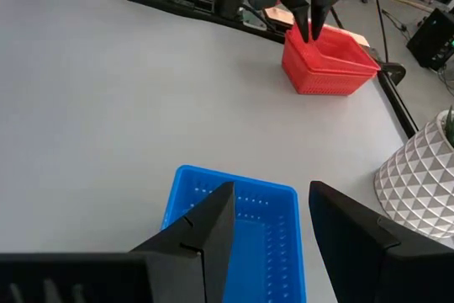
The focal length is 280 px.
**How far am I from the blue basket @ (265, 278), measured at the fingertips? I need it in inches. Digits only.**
7

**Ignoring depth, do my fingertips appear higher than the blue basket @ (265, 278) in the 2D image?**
yes

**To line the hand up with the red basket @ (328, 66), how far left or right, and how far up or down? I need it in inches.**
right by 4, up by 1

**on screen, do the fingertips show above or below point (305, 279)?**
above

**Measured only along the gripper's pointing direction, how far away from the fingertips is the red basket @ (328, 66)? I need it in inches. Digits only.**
15

